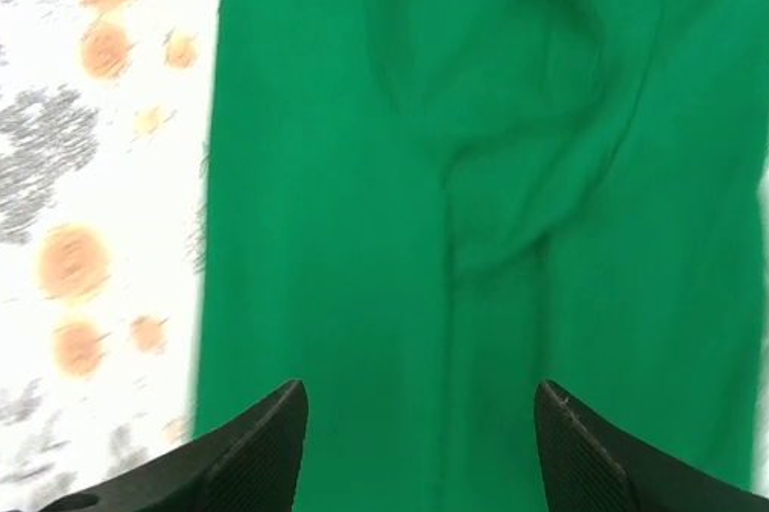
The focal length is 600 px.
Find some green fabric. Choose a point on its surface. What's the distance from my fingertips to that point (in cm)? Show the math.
Where the fingertips would meet: pixel (419, 395), depth ≈ 14.9 cm
Green fabric: pixel (490, 152), depth ≈ 26.3 cm
Ahead = object depth - fingertip depth = 26.3 - 14.9 = 11.4 cm
Right of the fingertips ≈ 3.0 cm
Down from the fingertips ≈ -9.2 cm
Distance = sqrt(ahead^2 + right^2 + down^2) = sqrt(11.4^2 + 3.0^2 + (-9.2)^2) = 15.0 cm
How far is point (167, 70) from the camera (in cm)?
29.0
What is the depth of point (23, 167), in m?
0.294
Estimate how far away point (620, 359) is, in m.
0.260
